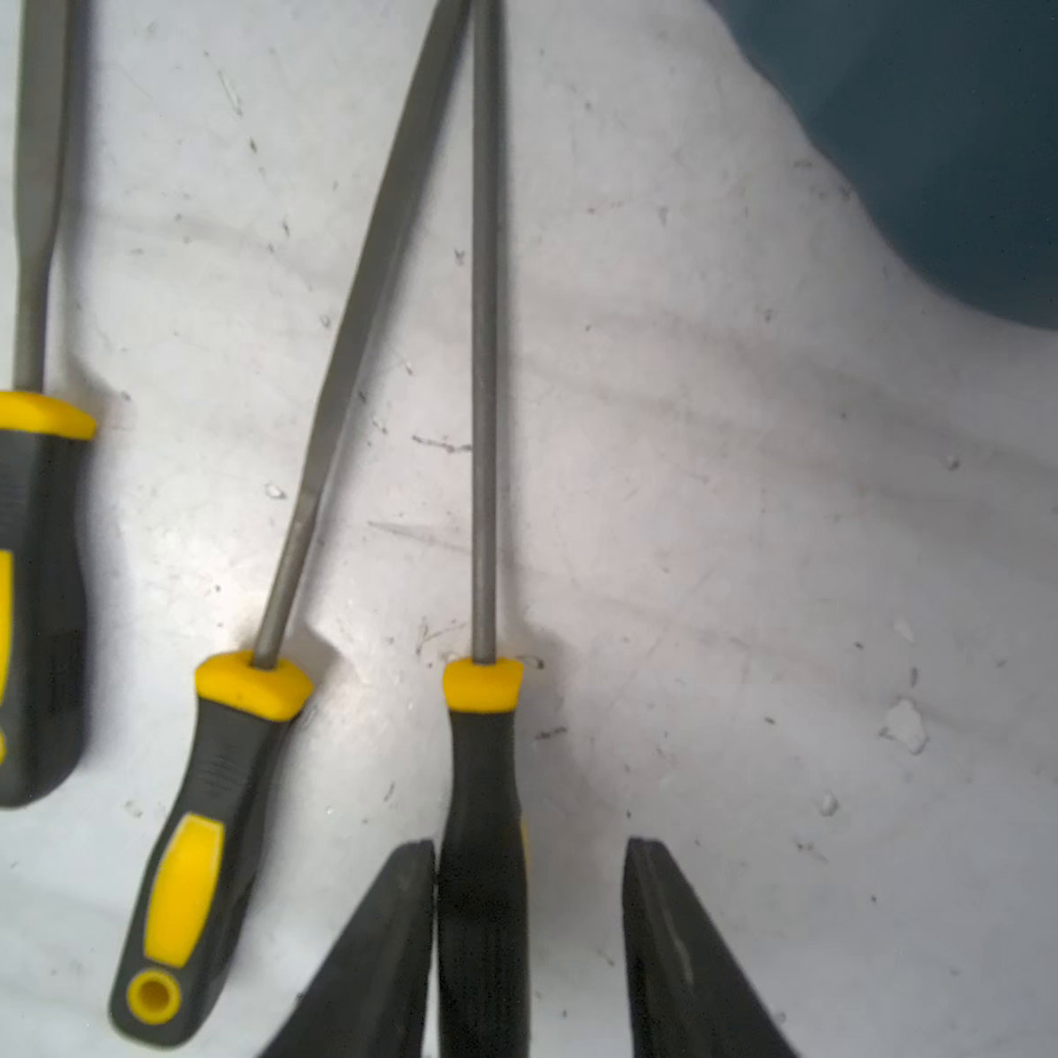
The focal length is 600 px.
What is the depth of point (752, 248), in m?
0.099
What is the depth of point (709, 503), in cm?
10.1
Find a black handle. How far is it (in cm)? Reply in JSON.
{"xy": [14, 606], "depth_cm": 9.1}
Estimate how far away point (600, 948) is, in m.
0.106
